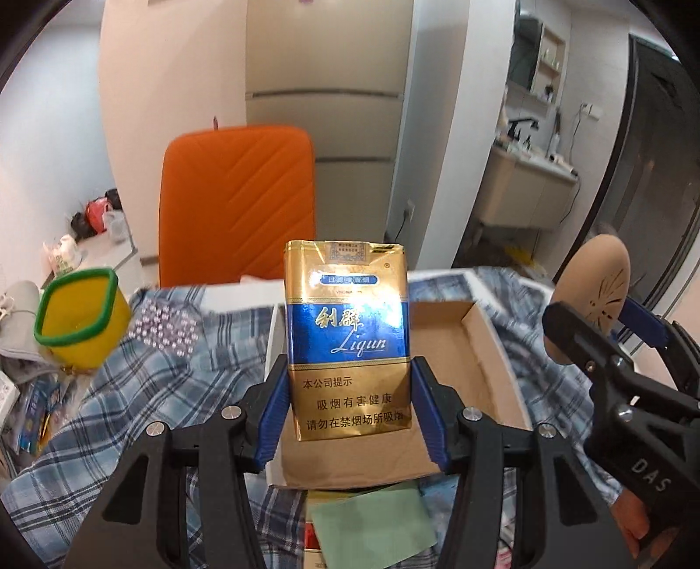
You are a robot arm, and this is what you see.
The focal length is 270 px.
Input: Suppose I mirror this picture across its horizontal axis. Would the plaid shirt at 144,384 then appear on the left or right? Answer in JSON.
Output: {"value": "left"}
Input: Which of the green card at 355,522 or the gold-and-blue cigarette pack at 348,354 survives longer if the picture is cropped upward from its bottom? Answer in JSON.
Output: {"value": "the gold-and-blue cigarette pack"}
